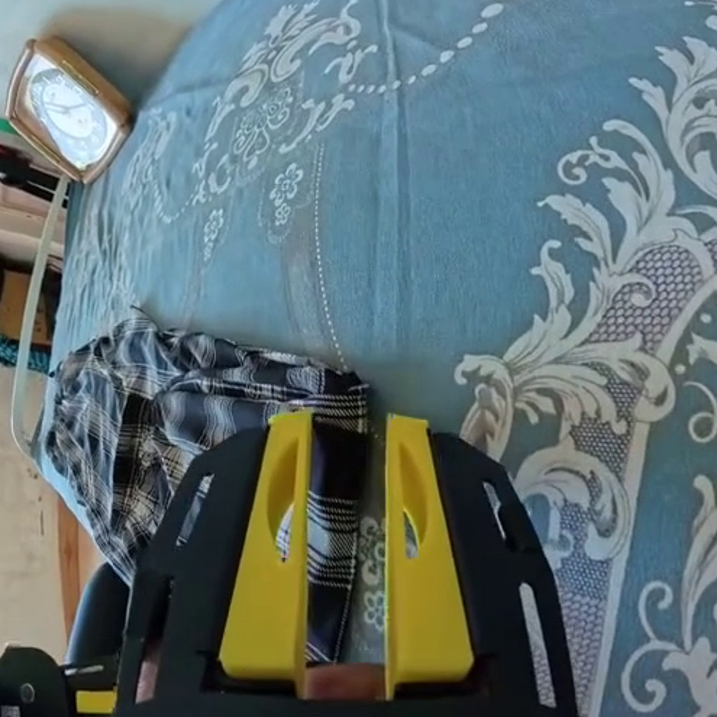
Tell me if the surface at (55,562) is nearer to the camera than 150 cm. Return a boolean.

False

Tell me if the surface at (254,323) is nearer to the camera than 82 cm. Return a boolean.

True

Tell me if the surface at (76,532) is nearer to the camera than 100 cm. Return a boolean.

False

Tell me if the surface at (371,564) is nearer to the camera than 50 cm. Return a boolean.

True

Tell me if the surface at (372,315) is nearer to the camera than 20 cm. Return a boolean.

False

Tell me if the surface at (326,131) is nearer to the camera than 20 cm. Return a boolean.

False

